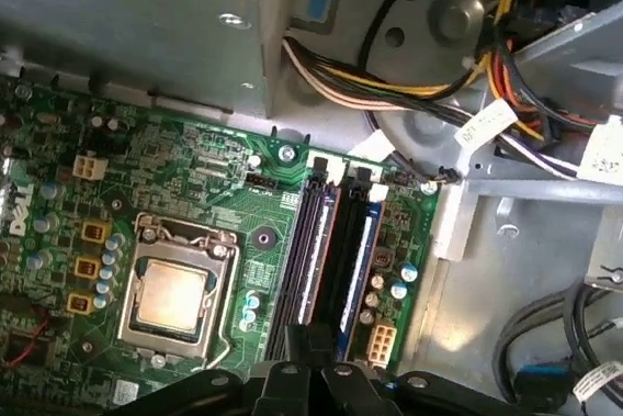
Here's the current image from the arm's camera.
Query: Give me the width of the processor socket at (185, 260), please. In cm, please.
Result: Around 5.0 centimetres.
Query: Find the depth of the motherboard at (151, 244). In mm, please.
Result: Around 213 millimetres.
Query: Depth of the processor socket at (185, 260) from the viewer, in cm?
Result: Around 21.2 centimetres.
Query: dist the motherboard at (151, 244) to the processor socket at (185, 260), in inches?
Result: Around 0.7 inches.
